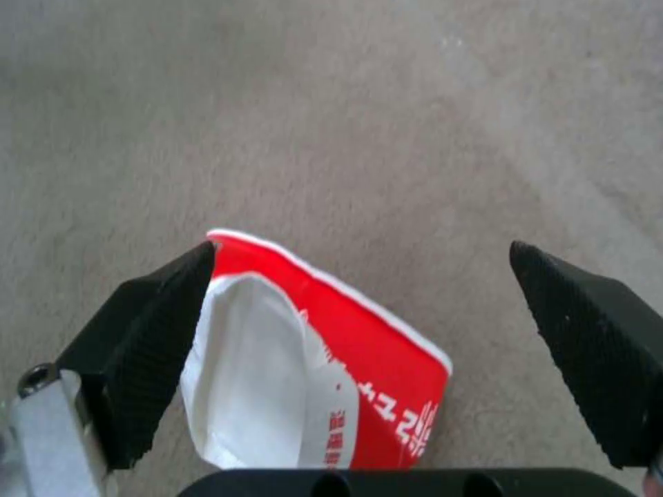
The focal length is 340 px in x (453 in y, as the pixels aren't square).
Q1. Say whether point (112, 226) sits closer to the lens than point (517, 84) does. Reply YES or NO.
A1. YES

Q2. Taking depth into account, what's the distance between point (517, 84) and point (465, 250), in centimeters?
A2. 13.2

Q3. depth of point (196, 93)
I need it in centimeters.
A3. 27.5

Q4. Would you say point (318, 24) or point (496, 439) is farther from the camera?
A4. point (318, 24)

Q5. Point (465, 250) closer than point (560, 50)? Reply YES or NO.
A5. YES

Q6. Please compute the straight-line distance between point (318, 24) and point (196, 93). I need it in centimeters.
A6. 11.8

